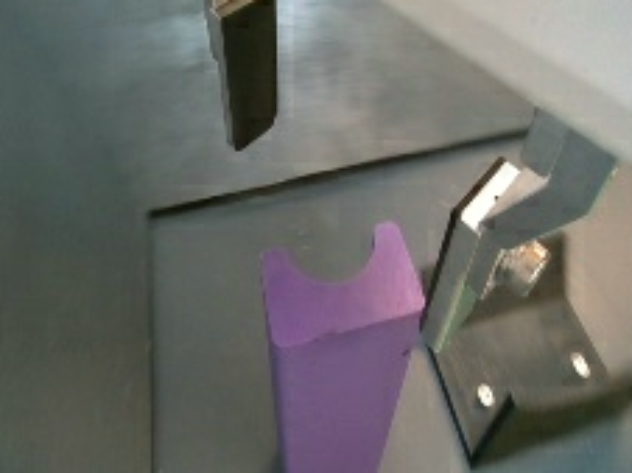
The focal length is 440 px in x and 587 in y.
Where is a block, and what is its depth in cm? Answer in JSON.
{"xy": [339, 351], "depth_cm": 17.0}
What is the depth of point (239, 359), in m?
0.327
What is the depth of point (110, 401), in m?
0.279
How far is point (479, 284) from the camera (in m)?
0.113
